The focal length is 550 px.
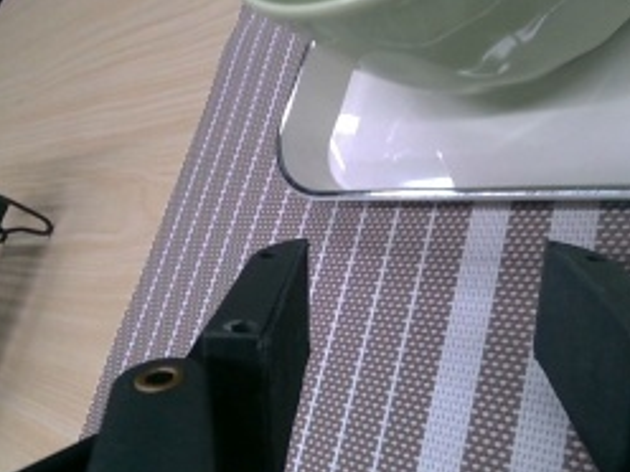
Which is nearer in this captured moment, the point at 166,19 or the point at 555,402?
the point at 555,402

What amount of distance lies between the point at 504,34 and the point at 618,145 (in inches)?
1.69

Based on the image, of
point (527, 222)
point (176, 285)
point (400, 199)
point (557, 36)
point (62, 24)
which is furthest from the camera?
point (62, 24)

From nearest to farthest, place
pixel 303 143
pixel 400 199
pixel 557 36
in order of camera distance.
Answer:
pixel 557 36, pixel 400 199, pixel 303 143

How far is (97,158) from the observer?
32.7 cm

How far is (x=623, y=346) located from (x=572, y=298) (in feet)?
0.05

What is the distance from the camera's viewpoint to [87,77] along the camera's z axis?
15.40 inches

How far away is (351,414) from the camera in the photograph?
0.490 ft

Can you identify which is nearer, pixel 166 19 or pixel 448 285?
pixel 448 285

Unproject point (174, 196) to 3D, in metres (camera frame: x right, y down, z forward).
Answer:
(-0.062, -0.018, 0.255)

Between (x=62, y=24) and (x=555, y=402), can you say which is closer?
(x=555, y=402)

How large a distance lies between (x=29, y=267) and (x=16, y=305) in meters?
0.02

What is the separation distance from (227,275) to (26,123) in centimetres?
31.0

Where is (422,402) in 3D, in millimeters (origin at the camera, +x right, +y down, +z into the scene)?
(27, 42, 137)

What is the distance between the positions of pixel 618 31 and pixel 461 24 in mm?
61

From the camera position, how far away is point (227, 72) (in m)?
0.27

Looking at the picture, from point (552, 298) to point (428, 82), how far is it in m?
0.07

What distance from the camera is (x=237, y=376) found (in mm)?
73

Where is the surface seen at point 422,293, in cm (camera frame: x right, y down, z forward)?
(3.0, 1.6, 14.9)

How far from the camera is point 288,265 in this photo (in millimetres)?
93

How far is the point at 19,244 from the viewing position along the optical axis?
1.150ft

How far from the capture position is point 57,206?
1.104 feet

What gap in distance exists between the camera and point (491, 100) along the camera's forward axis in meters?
0.15
